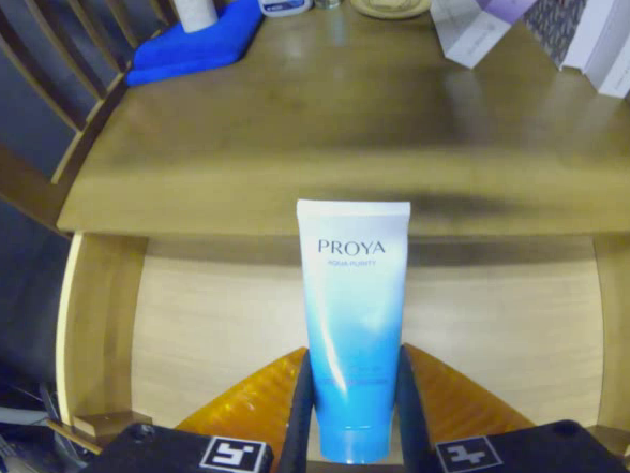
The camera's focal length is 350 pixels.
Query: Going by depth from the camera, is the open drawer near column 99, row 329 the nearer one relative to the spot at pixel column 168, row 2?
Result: Yes
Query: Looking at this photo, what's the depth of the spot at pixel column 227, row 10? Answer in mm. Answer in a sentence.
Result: The camera is separated from the spot at pixel column 227, row 10 by 329 mm.
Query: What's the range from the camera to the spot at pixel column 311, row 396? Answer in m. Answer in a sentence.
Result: Relative to the camera, the spot at pixel column 311, row 396 sits at a depth of 0.117 m.
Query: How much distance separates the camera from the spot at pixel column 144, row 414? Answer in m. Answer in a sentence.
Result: From the viewpoint of this photo, the spot at pixel column 144, row 414 is 0.272 m away.
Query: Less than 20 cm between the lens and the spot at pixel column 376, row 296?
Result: Yes
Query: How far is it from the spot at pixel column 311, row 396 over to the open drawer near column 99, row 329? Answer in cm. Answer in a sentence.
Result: As the crow flies, the spot at pixel column 311, row 396 to the open drawer near column 99, row 329 is 25.2 cm.
